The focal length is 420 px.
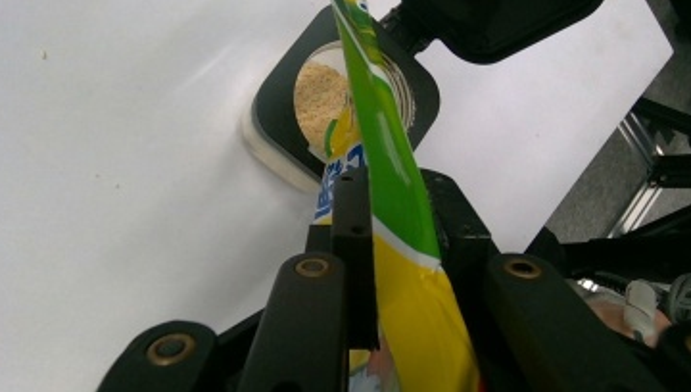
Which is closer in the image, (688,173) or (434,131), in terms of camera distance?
(434,131)

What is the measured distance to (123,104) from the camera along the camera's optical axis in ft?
0.753

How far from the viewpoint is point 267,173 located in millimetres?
258

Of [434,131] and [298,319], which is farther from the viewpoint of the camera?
[434,131]

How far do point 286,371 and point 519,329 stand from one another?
0.115ft

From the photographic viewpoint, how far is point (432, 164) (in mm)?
298

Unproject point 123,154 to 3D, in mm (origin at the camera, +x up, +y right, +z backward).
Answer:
(23, -122, -230)

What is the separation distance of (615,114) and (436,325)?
14.54 inches

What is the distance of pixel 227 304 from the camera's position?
25.3 centimetres

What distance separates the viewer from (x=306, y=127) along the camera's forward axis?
0.598 feet

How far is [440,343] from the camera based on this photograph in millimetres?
69

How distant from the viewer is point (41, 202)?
0.218m

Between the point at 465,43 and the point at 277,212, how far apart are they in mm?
145

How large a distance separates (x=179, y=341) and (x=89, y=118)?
0.208 metres

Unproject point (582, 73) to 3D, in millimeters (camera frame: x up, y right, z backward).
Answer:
(101, 196, -341)

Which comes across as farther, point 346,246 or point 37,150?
point 37,150

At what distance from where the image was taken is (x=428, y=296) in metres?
0.073

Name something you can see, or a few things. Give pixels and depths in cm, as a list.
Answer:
- container (279,141): 17.9 cm
